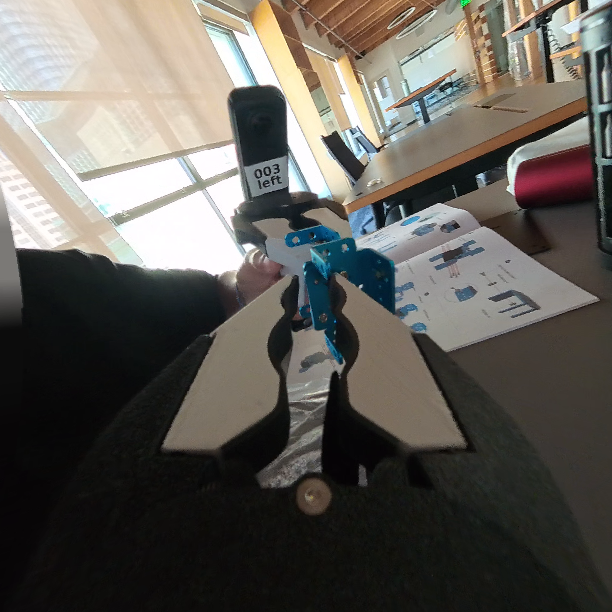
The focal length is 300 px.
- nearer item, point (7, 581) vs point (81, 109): point (7, 581)
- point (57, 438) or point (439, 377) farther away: point (57, 438)
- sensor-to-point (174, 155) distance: 240.7 cm
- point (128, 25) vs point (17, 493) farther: point (128, 25)
